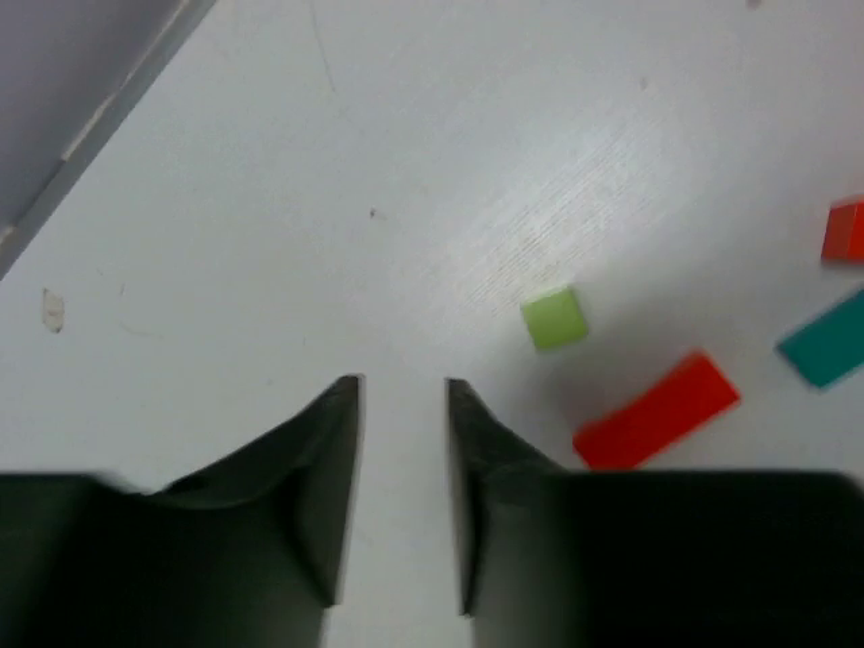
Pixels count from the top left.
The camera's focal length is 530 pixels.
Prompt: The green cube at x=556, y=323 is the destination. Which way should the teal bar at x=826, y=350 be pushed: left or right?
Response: left

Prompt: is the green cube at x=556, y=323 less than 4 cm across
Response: yes

